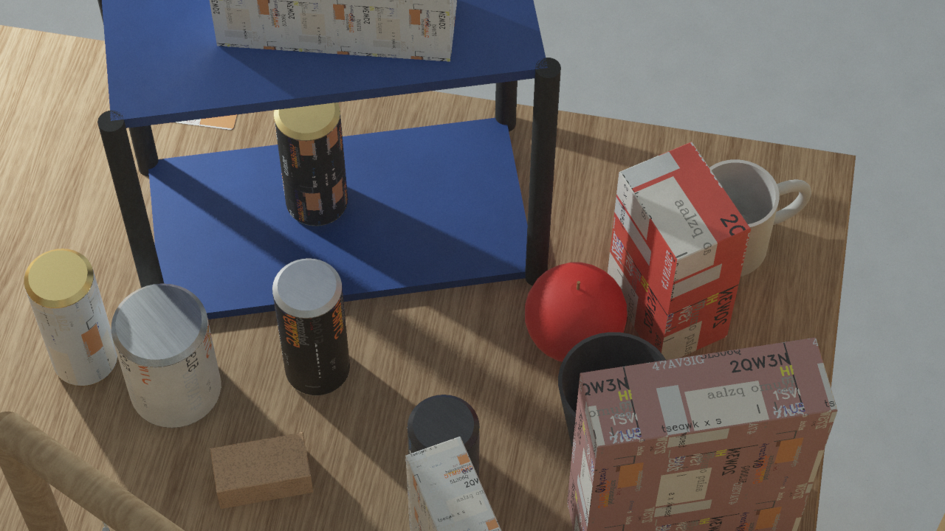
Give me the depth of the point at <229, 7>. Measure in centimeters. 143
Find the distance between the point at <204, 224> and the camera. Measure in centimeters. 172
How far does the can at <312, 162> sit from the point at <18, 427> (centimeters)? 48
Length of the straight line joining the point at <204, 224> and the box at <677, 251> (centimeters)? 43
checking depth order, the point at <524, 271> or the point at <943, 254> nearer the camera? point at <524, 271>
Guess how far the box at <677, 251> is from the lens. Measure in centimeters. 152
Find the distance between the can at <312, 162> and the camera. Measure in centimeters. 163
